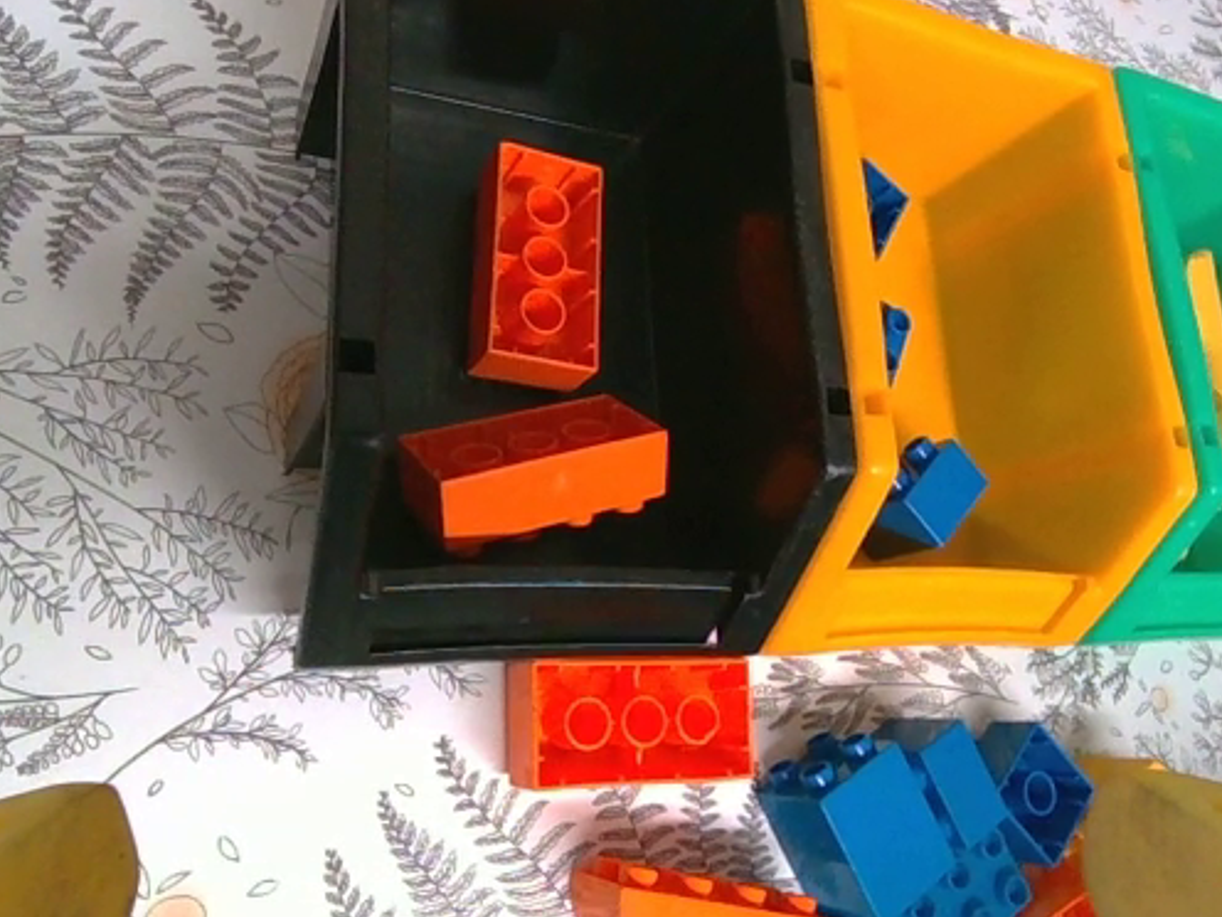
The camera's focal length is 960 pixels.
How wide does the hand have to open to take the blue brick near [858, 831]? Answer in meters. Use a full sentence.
In reality, the blue brick near [858, 831] is 0.042 meters wide.
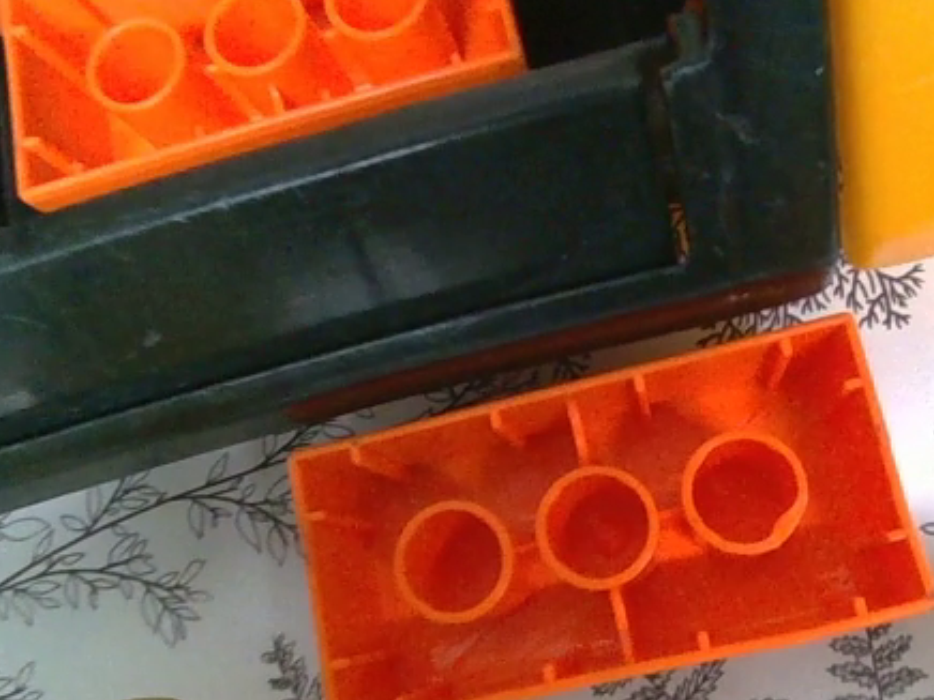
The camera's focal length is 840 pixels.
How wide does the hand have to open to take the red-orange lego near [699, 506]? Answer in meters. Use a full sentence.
In reality, the red-orange lego near [699, 506] is 0.031 meters wide.
